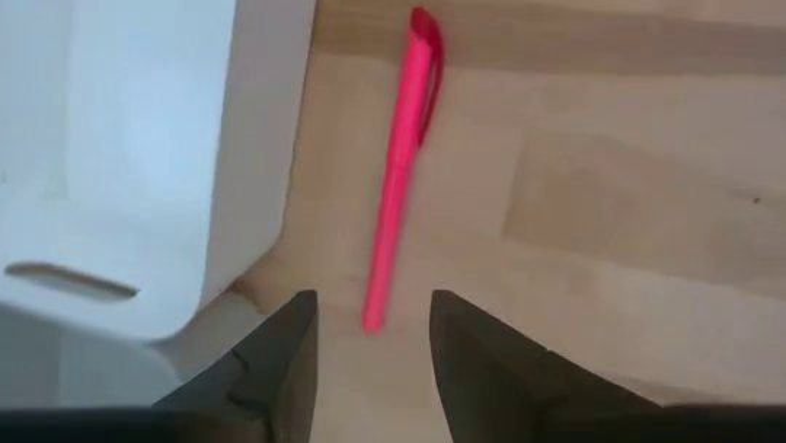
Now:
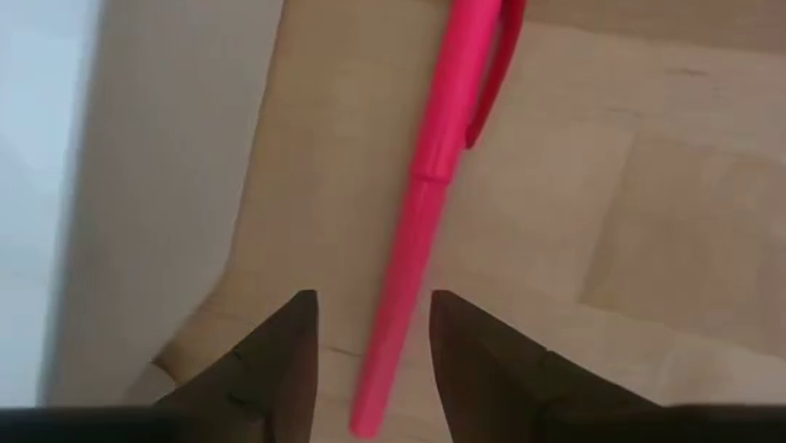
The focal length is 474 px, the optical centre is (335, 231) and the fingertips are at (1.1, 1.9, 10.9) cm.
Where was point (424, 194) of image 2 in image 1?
[396, 176]
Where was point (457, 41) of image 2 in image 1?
[404, 86]
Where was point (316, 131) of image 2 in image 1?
[329, 145]
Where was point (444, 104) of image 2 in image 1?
[400, 123]
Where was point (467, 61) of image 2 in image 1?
[411, 97]
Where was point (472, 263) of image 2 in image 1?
[432, 216]
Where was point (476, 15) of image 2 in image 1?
[417, 71]
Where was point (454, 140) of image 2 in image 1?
[410, 144]
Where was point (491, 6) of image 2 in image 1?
[425, 65]
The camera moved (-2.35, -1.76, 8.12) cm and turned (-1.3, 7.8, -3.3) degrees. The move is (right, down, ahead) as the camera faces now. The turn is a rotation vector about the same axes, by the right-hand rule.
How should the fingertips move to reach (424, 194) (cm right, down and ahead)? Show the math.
Match in image 1: (396, 176)
Lens distortion: small
With the camera's turn undone = (396, 176) rotated by (1.3, -7.8, 3.3) degrees = (335, 167)
Parallax in x = 335 − 424 = -89 px
Pixels from centre = 335 − 335 = 0 px
Depth = (focal length × move right − pixels from centre × move ahead) ÷ parallax = (474 × (-2.35) − 0 × 8.12) ÷ (-89) = (-1113.9 − 0) ÷ (-89) = -1113.9 ÷ (-89) = 12.5 cm
Right of the camera = (x − centre x) × depth ÷ focal length = (424 − 335) × 12.5 ÷ 474 = 2.3 cm
Down from the camera = (y − centre y) × depth ÷ focal length = (194 − 231) × 12.5 ÷ 474 = -1.0 cm
Offset = (right, down, depth) − fingertips = (2.3, -1.0, 12.5) − (1.1, 1.9, 10.9) = (1.2, -2.9, 1.6) cm
Between the fingers? no
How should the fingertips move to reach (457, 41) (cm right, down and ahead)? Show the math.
Match in image 1: (404, 86)
Lens distortion: small
With the camera's turn undone = (404, 86) rotated by (1.3, -7.8, 3.3) degrees = (348, 78)
Parallax in x = 348 − 457 = -109 px
Pixels from centre = 348 − 335 = 13 px
Depth = (focal length × move right − pixels from centre × move ahead) ÷ parallax = (474 × (-2.35) − 13 × 8.12) ÷ (-109) = (-1113.9 − 105.56) ÷ (-109) = -1219.46 ÷ (-109) = 11.2 cm
Right of the camera = (x − centre x) × depth ÷ focal length = (457 − 335) × 11.2 ÷ 474 = 2.9 cm
Down from the camera = (y − centre y) × depth ÷ focal length = (41 − 231) × 11.2 ÷ 474 = -4.5 cm
Offset = (right, down, depth) − fingertips = (2.9, -4.5, 11.2) − (1.1, 1.9, 10.9) = (1.8, -6.4, 0.3) cm
Between the fingers? no
